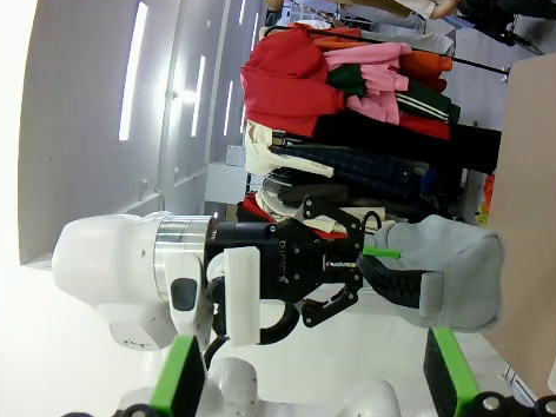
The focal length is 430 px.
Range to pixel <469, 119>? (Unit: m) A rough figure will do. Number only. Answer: 2.89
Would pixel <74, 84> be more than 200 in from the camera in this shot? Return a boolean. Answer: false
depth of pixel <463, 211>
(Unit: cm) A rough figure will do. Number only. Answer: 294
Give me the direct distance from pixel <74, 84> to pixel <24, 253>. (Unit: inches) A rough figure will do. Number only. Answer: 39
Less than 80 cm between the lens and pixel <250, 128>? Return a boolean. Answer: false
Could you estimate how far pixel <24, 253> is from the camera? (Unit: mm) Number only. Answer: 1911
